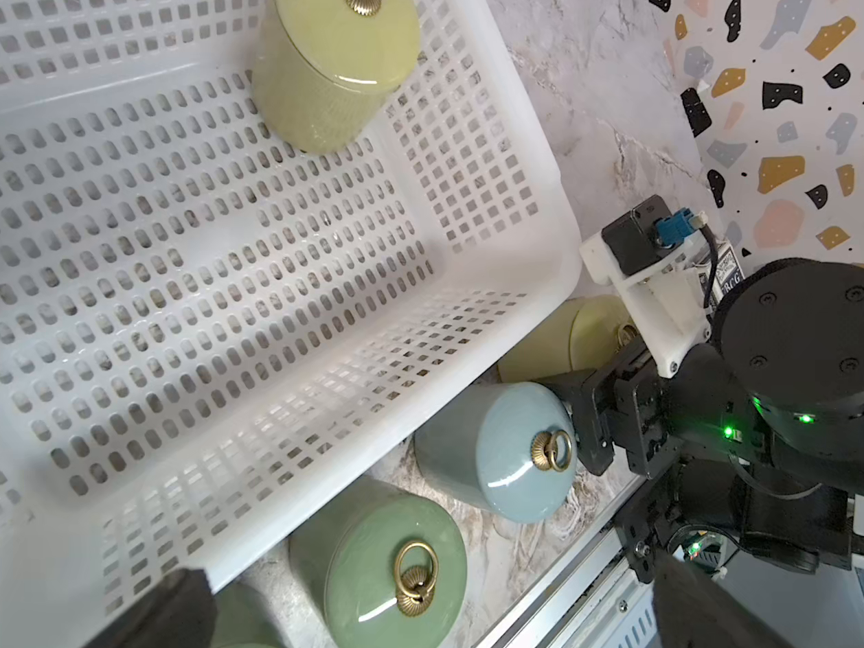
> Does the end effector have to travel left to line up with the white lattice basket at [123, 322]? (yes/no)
Yes.
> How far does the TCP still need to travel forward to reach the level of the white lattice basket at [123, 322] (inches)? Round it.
Around 7 in.
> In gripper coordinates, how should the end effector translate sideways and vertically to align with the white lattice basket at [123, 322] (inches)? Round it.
Left: 7 in, down: 1 in.
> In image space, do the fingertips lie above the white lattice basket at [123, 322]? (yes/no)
No.
